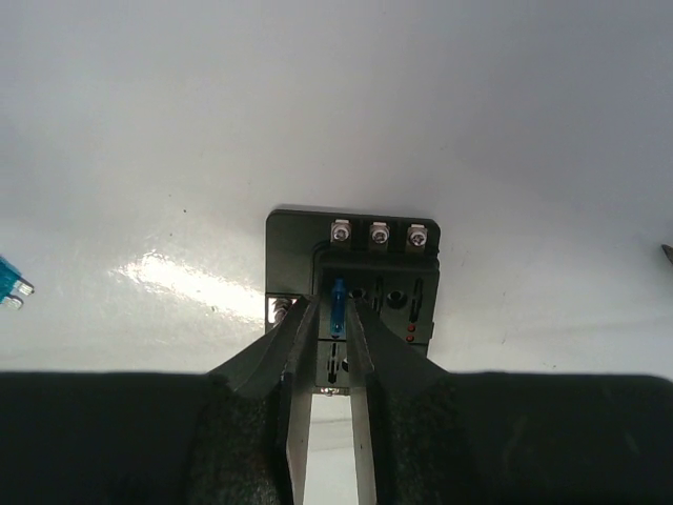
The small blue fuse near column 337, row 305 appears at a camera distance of 0.158 m.
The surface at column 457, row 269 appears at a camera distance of 0.176 m.
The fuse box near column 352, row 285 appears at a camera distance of 0.160 m.
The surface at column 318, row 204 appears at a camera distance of 0.166 m.
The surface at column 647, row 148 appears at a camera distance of 0.160 m.
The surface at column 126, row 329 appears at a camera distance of 0.185 m.
